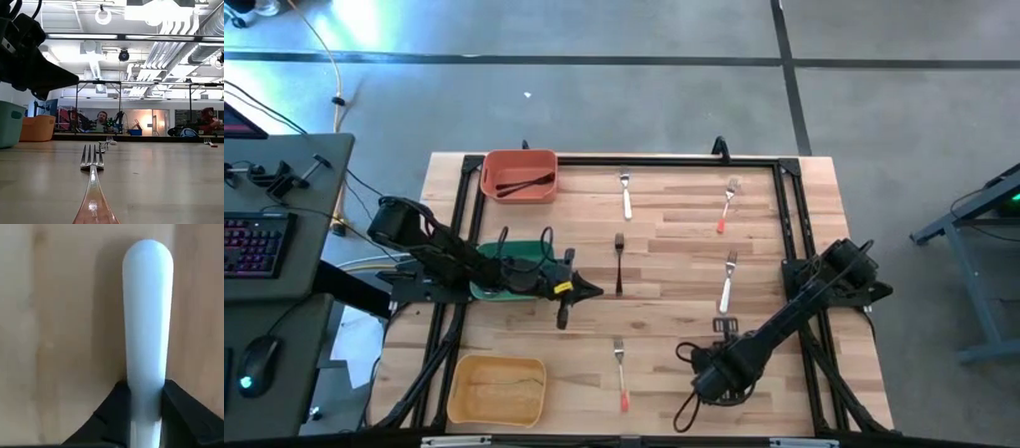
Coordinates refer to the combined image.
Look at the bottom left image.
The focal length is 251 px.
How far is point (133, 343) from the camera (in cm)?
9.0
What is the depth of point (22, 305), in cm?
9.0
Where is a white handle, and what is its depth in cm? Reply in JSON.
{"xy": [146, 327], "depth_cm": 8.6}
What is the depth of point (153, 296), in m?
0.08
